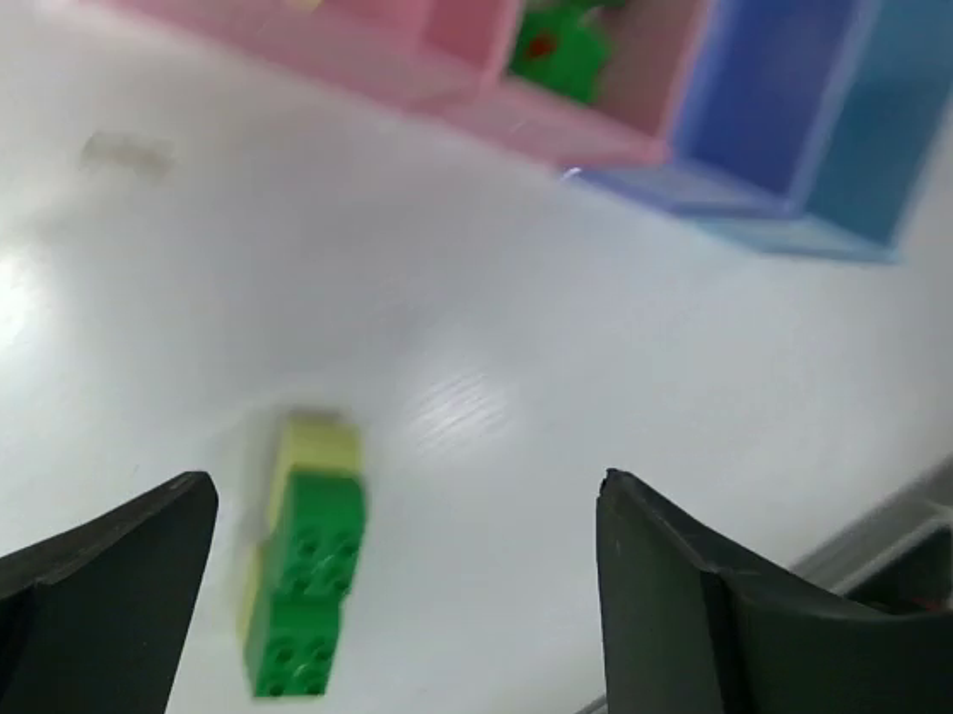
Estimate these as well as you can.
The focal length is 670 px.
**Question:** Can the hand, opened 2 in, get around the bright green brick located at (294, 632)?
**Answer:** Yes.

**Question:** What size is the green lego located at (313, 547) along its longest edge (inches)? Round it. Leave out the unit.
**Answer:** 2

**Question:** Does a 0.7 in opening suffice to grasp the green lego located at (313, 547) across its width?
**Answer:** No.

